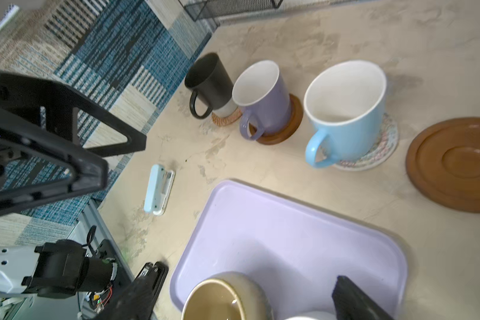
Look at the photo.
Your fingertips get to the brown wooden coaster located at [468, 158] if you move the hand 26.2 cm right, 0.1 cm up and 15.0 cm forward.
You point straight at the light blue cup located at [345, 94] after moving 14.4 cm right and 5.7 cm up.
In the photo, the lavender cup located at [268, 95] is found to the right of the gripper.
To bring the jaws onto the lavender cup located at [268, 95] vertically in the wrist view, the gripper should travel 5.1 cm up.
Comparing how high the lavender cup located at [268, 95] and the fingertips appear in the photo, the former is higher.
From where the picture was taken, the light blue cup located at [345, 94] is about 27.3 cm away.
